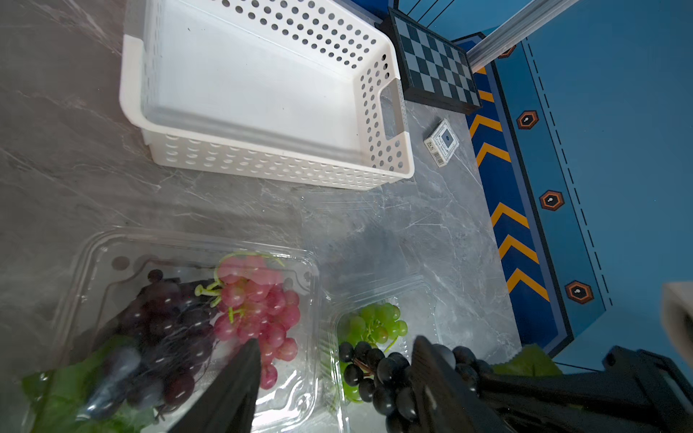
what's the forward distance to the green leaf at 518,366 from the fingertips along the tool axis
(A) 0.027 m
(B) 0.046 m
=> B
Does the end effector have to travel left to line up with the green leaf at 518,366?
(A) No
(B) Yes
=> A
sideways and vertical correction to aim the gripper at the white basket at 246,98?
(A) 0.111 m to the right, 0.071 m down
(B) 0.111 m to the left, 0.071 m down
(C) 0.111 m to the right, 0.071 m up
(D) 0.111 m to the left, 0.071 m up
=> D
Teleop check — nudging the hand 0.42 m forward, would it still be short of the container at 408,293?
(A) Yes
(B) No
=> B
Which way is the container at 408,293, left or right of the gripper jaws?
(A) left
(B) right
=> B
